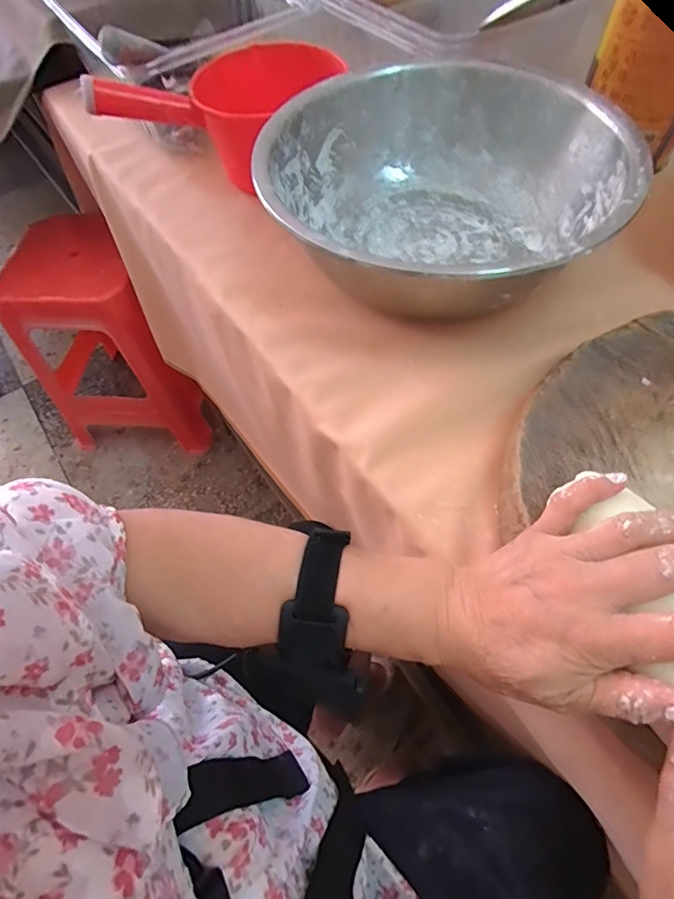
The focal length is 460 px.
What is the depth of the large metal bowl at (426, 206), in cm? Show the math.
Endpoints: (250, 176), (653, 176)
Physical size ≈ 40.7 cm
Apparent size = 653 - 250 = 403 px
Distance from the camera = focal length · physical size / apparent size = 460 · 40.7 / 403 = 46.5 cm
